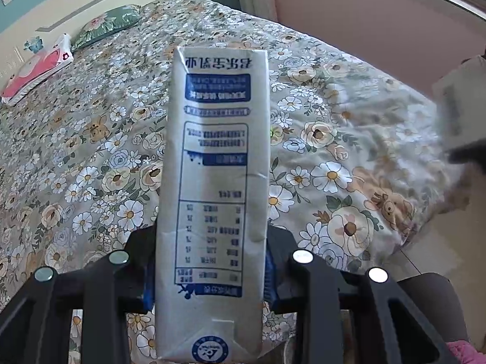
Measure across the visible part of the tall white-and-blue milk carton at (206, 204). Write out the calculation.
Physical size ≈ 3.5 cm
Edge pixels: (159, 203), (267, 207)
Size in the image = √((267 - 159)² + (207 - 203)²) = 108 px
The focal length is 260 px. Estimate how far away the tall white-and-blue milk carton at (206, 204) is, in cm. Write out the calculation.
Depth = focal length × physical size / size in the image = 260 × 3.5 / 108 = 8.4 cm
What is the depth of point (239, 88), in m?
0.091
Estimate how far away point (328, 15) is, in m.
1.425
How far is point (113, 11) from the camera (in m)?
1.565
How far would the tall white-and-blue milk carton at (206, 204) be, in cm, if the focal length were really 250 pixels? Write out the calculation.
Depth = focal length × physical size / size in the image = 250 × 3.5 / 108 = 8.1 cm
